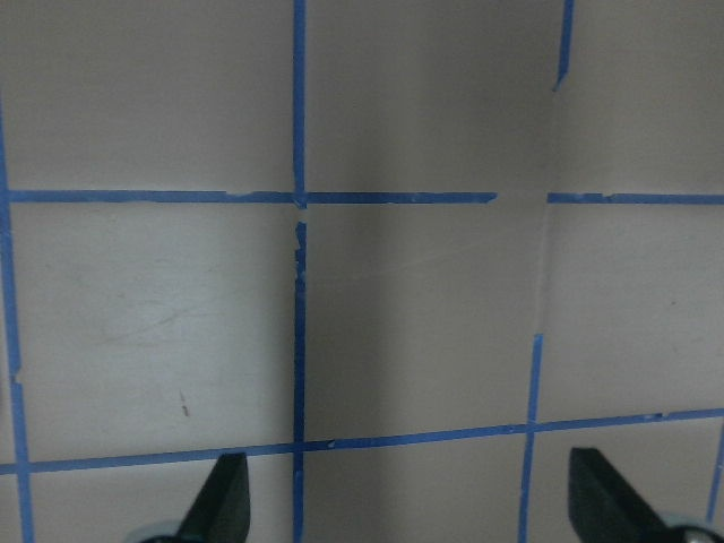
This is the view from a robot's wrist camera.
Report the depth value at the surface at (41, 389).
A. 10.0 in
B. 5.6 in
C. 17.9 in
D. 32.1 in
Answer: C.
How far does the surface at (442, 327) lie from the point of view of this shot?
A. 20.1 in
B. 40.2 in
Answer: A.
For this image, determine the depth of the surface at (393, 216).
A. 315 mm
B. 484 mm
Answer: B.
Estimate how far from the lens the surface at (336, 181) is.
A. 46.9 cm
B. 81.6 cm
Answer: A.
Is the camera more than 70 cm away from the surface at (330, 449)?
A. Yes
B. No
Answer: B.
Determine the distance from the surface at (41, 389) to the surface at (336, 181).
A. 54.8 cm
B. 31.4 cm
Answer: B.
